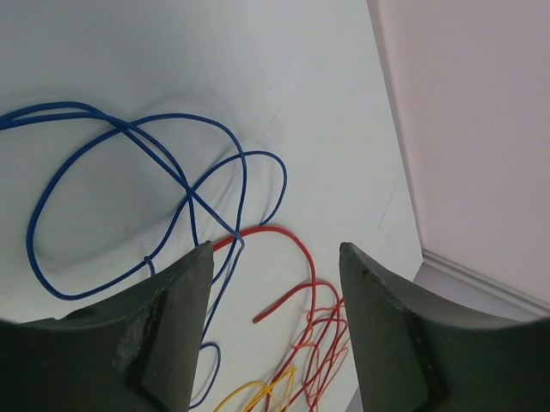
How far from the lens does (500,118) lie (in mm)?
274

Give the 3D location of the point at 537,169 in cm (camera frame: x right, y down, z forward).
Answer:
(23.9, -3.6, 30.6)

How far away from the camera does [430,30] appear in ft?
0.772

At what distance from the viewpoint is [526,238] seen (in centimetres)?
43.9

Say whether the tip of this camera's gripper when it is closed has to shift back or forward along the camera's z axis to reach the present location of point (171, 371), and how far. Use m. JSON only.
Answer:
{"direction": "back", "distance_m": 0.056}

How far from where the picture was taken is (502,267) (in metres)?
0.592

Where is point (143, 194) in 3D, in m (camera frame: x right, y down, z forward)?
(-0.055, -0.006, 0.137)

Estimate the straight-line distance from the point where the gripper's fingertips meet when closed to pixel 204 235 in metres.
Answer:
0.045

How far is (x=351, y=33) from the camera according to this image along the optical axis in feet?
0.689

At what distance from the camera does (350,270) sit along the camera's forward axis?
125 mm

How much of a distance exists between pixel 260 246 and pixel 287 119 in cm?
8.2

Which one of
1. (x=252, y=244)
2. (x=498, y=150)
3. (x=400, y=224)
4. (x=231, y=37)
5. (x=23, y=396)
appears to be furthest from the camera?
(x=400, y=224)

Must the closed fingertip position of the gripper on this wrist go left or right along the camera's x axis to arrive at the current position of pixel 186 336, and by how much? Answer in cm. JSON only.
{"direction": "left", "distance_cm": 2.8}

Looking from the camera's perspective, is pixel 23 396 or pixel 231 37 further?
pixel 231 37

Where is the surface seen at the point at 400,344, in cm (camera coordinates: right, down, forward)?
(2.8, 3.1, 7.5)

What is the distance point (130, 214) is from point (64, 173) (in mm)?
31

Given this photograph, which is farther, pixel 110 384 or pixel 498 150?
pixel 498 150

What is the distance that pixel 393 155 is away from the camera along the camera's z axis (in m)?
0.348

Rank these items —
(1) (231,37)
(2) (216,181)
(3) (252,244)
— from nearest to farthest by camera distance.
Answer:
1. (1) (231,37)
2. (2) (216,181)
3. (3) (252,244)

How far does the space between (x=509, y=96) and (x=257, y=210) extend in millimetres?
210

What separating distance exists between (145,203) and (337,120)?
0.149 meters

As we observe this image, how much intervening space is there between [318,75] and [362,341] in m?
0.153

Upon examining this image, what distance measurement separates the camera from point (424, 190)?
0.473 meters

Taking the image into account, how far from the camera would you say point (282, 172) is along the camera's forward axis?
20.8 cm

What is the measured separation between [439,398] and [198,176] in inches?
4.99

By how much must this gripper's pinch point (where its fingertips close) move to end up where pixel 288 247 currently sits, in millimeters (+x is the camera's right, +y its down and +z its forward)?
(9, 11, 99)
